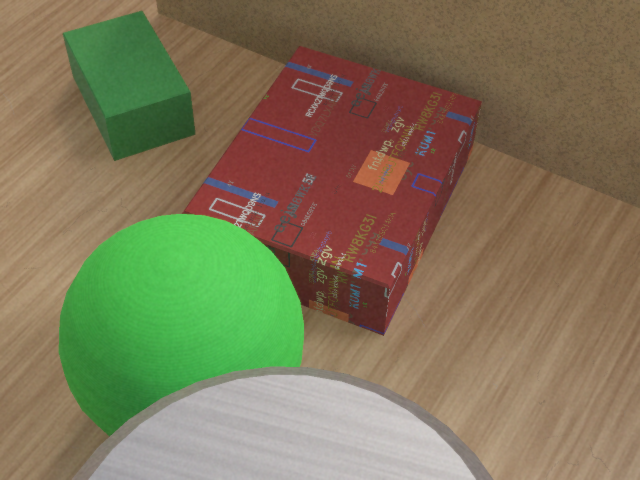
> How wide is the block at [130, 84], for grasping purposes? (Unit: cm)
Just about 3.5 centimetres.
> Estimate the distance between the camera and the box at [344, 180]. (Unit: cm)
About 30.0 centimetres from the camera.
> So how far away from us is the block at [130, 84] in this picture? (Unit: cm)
Close to 33.2 centimetres.
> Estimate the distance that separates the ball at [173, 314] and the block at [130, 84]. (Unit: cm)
It's about 13.1 centimetres.
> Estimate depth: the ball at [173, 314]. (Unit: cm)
The depth is 22.6 centimetres.
